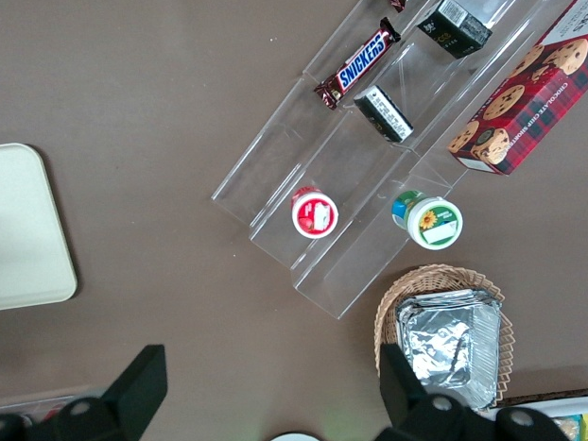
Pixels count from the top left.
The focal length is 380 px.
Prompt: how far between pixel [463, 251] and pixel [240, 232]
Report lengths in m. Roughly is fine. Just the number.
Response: 0.38

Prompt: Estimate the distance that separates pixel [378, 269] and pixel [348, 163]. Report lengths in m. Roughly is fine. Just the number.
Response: 0.17

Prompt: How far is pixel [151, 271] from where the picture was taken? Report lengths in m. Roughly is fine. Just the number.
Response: 0.62

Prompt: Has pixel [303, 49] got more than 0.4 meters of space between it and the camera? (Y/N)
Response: Y

